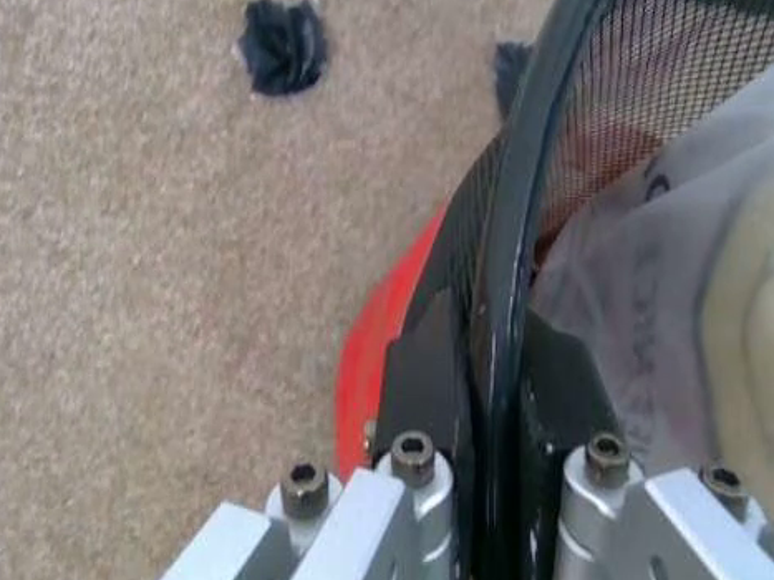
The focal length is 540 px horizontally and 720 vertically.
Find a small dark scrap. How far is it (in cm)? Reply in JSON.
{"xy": [284, 40], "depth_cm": 36.9}
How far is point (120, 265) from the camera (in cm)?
31.8
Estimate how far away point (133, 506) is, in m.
0.306
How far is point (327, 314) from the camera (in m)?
0.358
